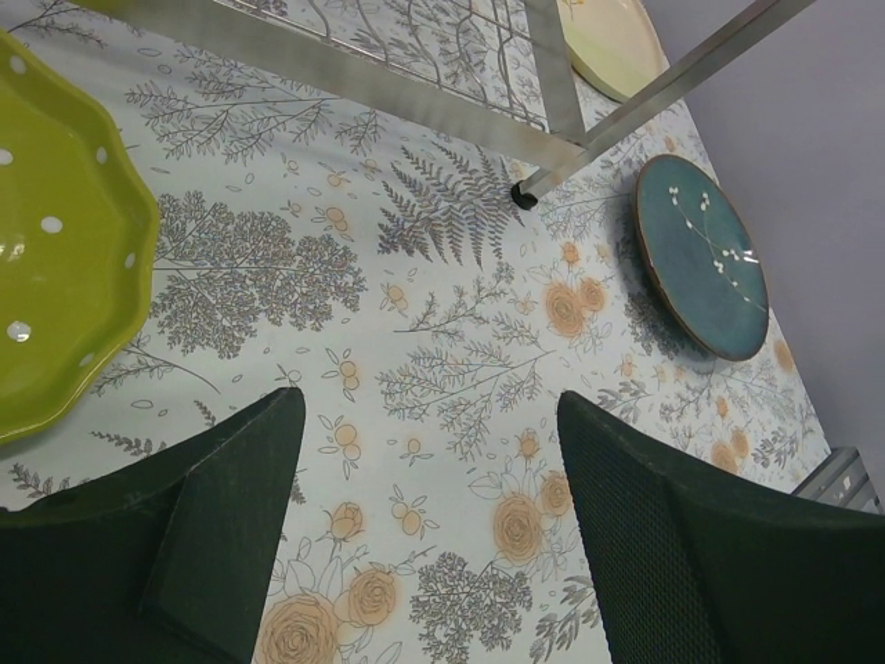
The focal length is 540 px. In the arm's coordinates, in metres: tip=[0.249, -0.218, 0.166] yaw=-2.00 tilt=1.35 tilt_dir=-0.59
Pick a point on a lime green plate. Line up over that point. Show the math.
Lime green plate: pixel (78, 210)
Spot straight below the gripper: (253, 476)
Offset right in the image: about -0.098 m
Offset up in the image: about 0.104 m
Image right, in the arm's axes = (cos(yaw), sin(yaw)) = (cos(-2.00), sin(-2.00)) = (-0.416, -0.909)
Image up, in the arm's axes = (-sin(yaw), cos(yaw)) = (0.909, -0.416)
Move = offset right * image right + offset up * image up = -0.098 * (-0.416, -0.909) + 0.104 * (0.909, -0.416) = (0.135, 0.046) m
Goal = tip + move = (0.249, -0.218) + (0.135, 0.046) = (0.384, -0.172) m
Distance to move = sqrt(0.135^2 + 0.046^2) = 0.143 m
Lined up before the move (within 0.02 m)? 0.143 >= 0.02, so no
